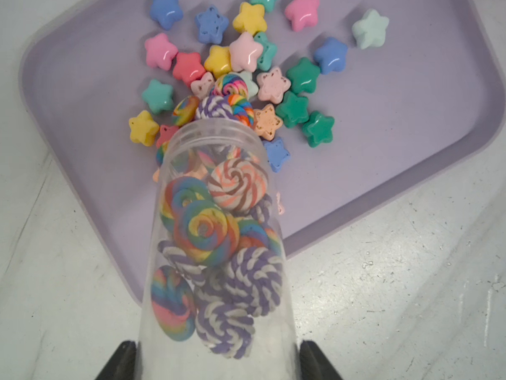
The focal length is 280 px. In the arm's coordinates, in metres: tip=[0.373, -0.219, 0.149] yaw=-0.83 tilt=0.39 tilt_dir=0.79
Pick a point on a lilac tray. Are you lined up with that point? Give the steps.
Lilac tray: pixel (407, 71)
Going straight down, the gripper lands at: (214, 354)
Gap right in the image: about 0.136 m
Gap up in the image: about 0.124 m
Image right, in the arm's axes = (cos(yaw), sin(yaw)) = (cos(-0.83), sin(-0.83)) = (0.675, -0.738)
Image up, in the arm's axes = (-sin(yaw), cos(yaw)) = (0.738, 0.675)
Move = gap right * image right + gap up * image up = 0.136 * (0.675, -0.738) + 0.124 * (0.738, 0.675) = (0.183, -0.017) m
Goal = tip + move = (0.373, -0.219) + (0.183, -0.017) = (0.556, -0.236) m
Length of the move = sqrt(0.183^2 + (-0.017)^2) = 0.184 m
Lined up (within 0.02 m)? 0.184 >= 0.02, so no
